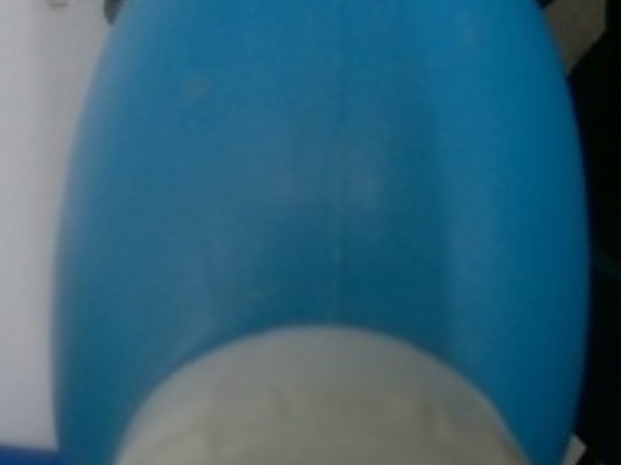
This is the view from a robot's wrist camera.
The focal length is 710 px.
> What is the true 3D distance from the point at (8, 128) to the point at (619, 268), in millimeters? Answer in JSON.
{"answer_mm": 220}
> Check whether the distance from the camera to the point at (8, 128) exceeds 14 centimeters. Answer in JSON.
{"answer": true}
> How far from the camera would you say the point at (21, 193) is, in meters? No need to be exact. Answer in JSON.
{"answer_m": 0.26}
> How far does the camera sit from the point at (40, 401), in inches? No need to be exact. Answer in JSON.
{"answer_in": 11}
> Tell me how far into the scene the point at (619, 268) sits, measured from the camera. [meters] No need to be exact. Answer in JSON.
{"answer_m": 0.09}
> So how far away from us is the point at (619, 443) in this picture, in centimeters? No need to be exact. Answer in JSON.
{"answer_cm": 9}
